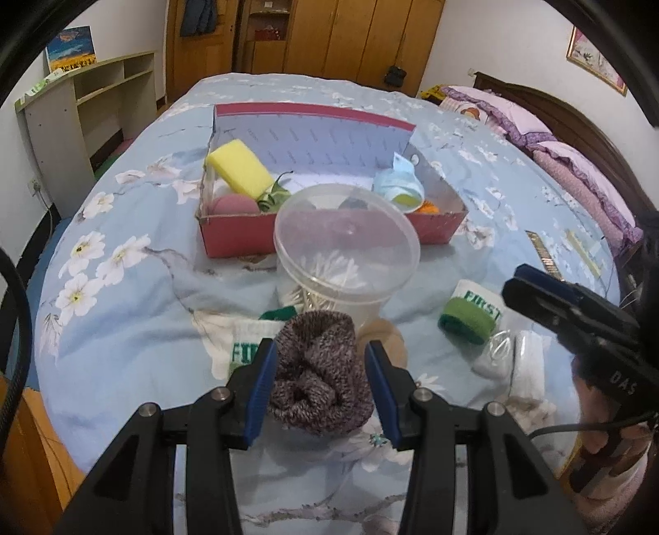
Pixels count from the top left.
So how far away from us is the spot at pixel 316,284 in this picture? Answer in a sentence.
Measured from the camera, the spot at pixel 316,284 is 12.7 cm away.
Distance from camera to the spot at pixel 390,146 minus distance to the spot at pixel 332,464: what is it? Answer in a sentence.
The range offset of the spot at pixel 390,146 beyond the spot at pixel 332,464 is 19.4 cm.
Next, the distance between the spot at pixel 505,384 and the spot at pixel 390,146. Answer in a sentence.
The straight-line distance between the spot at pixel 505,384 and the spot at pixel 390,146 is 34.4 cm.
Measure how far the spot at pixel 332,464 and the spot at pixel 258,277 are from each other. Answer in a sentence.
The distance separating the spot at pixel 332,464 and the spot at pixel 258,277 is roughly 15.5 cm.
How far apart, point to point, are the spot at pixel 116,363 and the spot at pixel 316,284? Answer in a sentence.
A string stretched from the spot at pixel 116,363 to the spot at pixel 316,284 would measure 16.7 cm.
